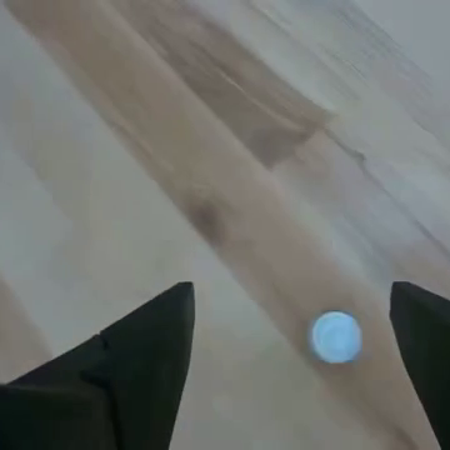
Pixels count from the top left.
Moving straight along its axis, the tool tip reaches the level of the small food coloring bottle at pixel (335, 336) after 1.8 cm.
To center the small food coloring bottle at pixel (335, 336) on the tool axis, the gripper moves 1.7 cm right and 2.6 cm down.
